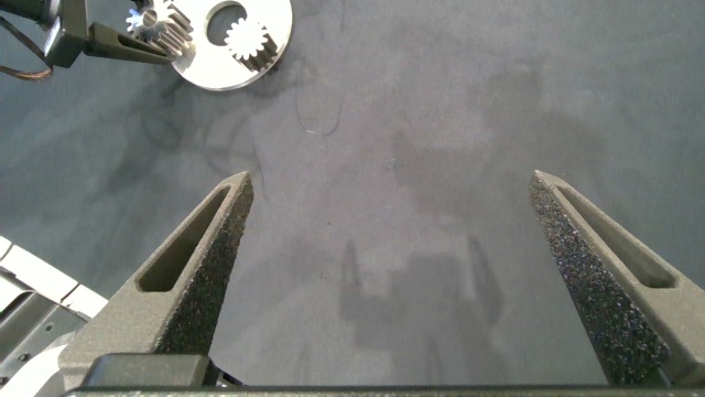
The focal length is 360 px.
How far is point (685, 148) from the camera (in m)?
0.274
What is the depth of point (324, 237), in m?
0.315
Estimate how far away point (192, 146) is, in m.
0.350
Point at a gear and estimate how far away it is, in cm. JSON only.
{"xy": [250, 44], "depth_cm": 31.2}
